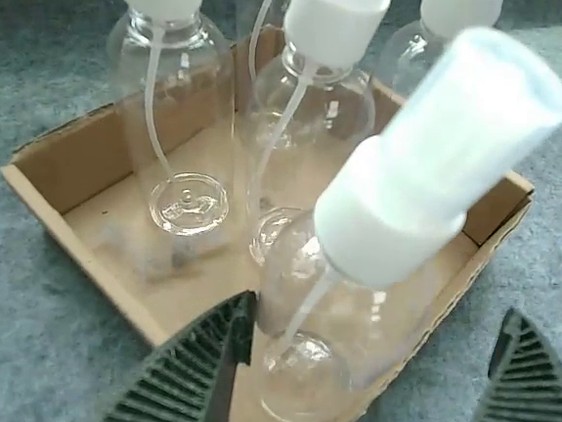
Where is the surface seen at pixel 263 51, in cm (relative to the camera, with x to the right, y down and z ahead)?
(-0.7, -6.7, 18.8)

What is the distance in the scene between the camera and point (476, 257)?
18.7cm

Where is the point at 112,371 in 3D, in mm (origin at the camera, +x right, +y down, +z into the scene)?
(-63, 60, 167)

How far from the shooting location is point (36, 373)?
16.5 centimetres

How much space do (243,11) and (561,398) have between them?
0.16 m

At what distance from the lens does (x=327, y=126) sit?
12.9 cm

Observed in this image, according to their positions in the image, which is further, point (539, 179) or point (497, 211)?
point (539, 179)

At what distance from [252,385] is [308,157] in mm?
90

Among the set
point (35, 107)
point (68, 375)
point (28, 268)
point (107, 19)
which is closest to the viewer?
point (68, 375)

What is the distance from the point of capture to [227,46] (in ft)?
0.48

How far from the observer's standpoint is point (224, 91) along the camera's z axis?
149 mm

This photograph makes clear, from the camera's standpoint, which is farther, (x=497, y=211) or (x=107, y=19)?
(x=107, y=19)

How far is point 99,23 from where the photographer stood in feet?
0.94

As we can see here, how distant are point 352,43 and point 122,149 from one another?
13.1 cm

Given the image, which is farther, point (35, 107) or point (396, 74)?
point (35, 107)

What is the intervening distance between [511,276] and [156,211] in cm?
16.7

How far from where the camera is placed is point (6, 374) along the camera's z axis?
164 millimetres

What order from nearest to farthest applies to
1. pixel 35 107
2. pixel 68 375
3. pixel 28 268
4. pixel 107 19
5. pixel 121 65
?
1. pixel 121 65
2. pixel 68 375
3. pixel 28 268
4. pixel 35 107
5. pixel 107 19

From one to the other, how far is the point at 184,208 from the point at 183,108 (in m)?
0.06

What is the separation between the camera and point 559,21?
342 millimetres

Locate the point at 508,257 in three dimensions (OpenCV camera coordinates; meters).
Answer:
(0.112, 0.023, 0.213)

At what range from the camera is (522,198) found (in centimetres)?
18.9
